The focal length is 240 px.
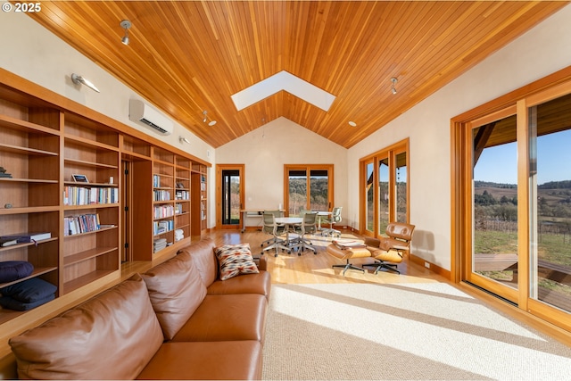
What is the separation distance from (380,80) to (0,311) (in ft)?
18.7

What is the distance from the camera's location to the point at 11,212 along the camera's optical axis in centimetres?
227

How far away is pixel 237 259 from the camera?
8.68 feet

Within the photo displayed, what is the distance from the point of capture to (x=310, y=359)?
6.18 ft

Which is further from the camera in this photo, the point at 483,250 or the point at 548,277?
the point at 483,250

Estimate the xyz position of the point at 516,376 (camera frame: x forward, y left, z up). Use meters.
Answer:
(1.71, -1.66, -1.33)

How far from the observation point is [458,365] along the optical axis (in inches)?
71.2

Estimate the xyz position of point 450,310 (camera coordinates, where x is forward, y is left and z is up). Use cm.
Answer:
(265, -183, -134)

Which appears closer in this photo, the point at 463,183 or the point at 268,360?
the point at 268,360

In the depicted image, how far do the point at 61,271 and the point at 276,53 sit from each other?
4422 millimetres

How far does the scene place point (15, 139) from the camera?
2605 mm

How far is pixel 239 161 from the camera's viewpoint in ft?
28.9

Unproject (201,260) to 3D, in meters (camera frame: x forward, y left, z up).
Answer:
(2.32, 0.82, -0.68)

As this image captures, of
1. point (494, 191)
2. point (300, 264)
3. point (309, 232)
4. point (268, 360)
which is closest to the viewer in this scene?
point (268, 360)

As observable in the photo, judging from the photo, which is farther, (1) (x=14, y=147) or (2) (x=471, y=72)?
(2) (x=471, y=72)

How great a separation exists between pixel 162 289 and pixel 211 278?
0.87 meters

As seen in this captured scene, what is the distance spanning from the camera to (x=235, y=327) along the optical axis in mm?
1603

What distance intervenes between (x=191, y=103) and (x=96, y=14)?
2527mm

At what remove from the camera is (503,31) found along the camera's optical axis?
2.55 m

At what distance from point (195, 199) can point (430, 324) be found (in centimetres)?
663

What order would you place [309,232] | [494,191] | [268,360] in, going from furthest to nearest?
[309,232] > [494,191] > [268,360]

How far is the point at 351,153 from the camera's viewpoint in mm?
8422

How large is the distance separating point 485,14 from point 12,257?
18.2 feet
